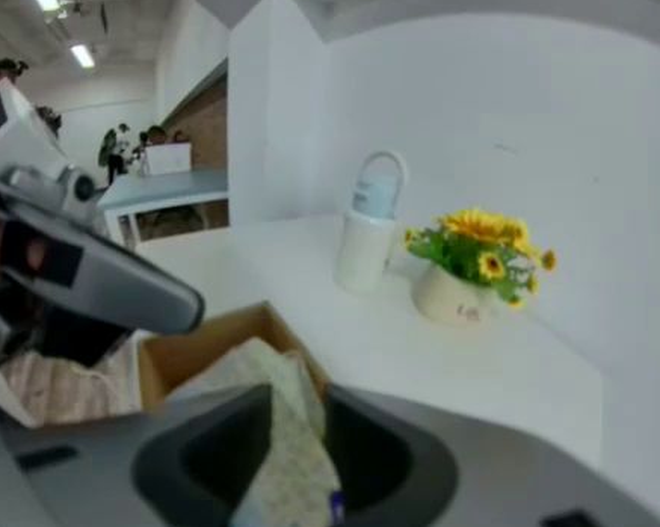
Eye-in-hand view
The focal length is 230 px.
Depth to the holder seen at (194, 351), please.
About 164mm.
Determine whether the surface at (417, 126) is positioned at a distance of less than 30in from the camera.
Yep.
